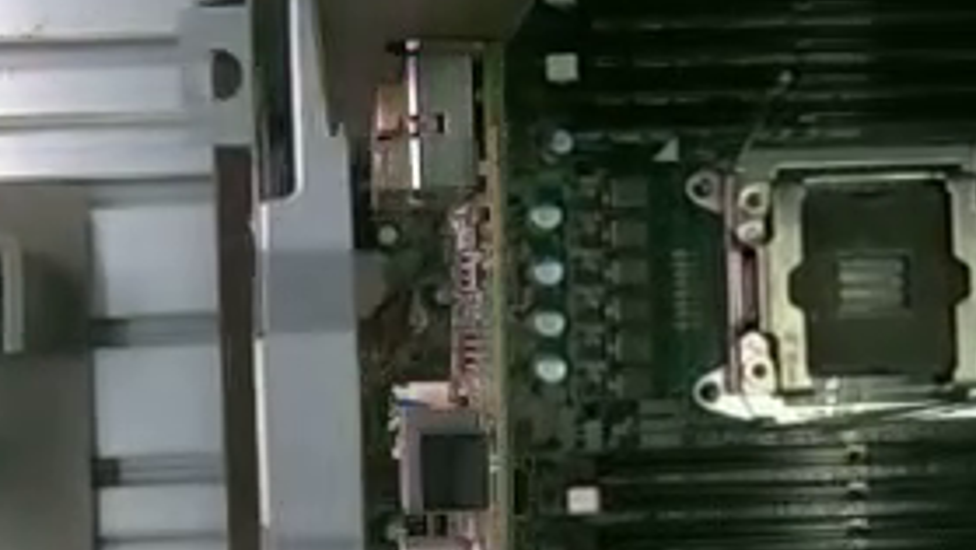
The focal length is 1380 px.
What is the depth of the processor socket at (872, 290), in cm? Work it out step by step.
True span ≈ 7.4 cm
Edges: (870, 150), (875, 416)
Apparent span = √((875 - 870)² + (416 - 150)²) = 266 px
Depth = focal length · true span / apparent span = 1380 · 7.4 / 266 = 38.4 cm
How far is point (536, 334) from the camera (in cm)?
38.1
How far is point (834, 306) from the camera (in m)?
0.382
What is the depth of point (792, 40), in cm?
38.0
